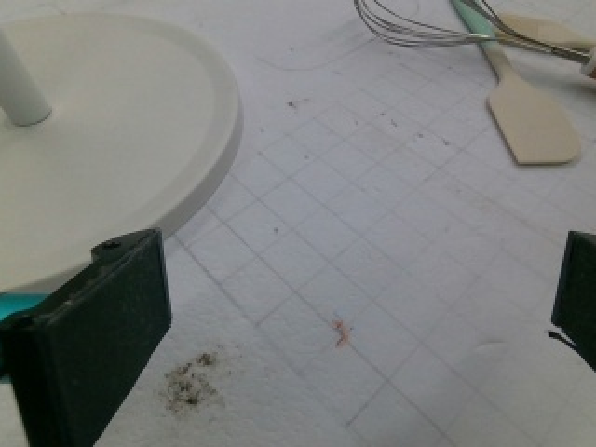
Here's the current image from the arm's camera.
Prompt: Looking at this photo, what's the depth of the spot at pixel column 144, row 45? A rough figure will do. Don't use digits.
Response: Ten inches.

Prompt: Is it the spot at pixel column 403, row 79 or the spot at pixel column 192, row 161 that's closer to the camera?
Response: The spot at pixel column 192, row 161.

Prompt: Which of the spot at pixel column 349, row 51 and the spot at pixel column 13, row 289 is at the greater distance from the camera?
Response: The spot at pixel column 349, row 51.

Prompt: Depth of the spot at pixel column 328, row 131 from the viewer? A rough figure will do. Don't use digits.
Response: Nine inches.

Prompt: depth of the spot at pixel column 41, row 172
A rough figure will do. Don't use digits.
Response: Seven inches.

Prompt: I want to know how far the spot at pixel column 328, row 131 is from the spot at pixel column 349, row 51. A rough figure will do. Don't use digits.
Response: Three inches.

